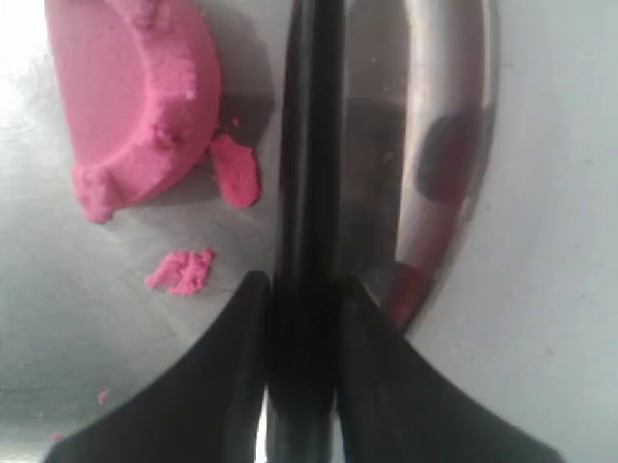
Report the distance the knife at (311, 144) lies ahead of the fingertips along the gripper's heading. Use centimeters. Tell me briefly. The knife at (311, 144) is 0.6 cm ahead.
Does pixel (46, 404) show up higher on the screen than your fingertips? No.
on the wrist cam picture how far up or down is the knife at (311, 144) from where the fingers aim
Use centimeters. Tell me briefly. A correction of 4.7 cm up.
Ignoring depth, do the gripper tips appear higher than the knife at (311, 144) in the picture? No.
